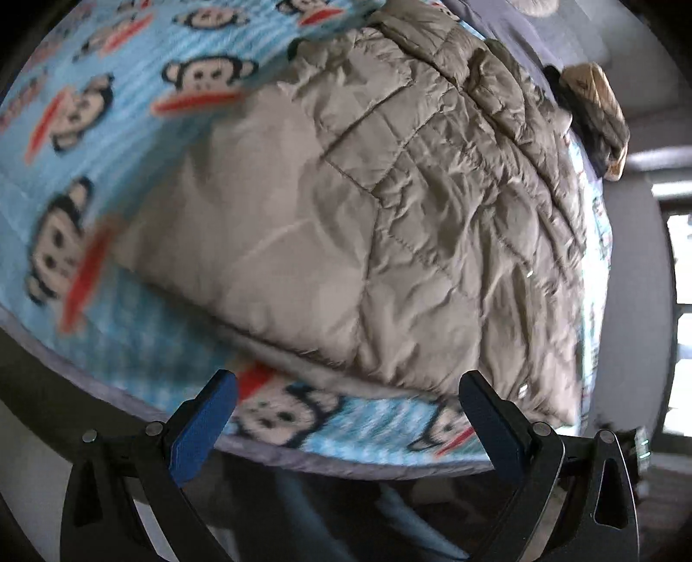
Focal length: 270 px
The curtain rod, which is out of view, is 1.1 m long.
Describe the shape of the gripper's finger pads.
They are roughly rectangular blocks that are set at a slant.
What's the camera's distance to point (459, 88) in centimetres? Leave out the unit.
21
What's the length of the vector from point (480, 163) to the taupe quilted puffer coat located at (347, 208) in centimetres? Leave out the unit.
16
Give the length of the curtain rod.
1.1 m
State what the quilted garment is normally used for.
It is normally worn to keep a person warm in cold weather.
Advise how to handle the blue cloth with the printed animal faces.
Grip it gently by an edge and lift it slowly so that it doesn't snag or bunch up.
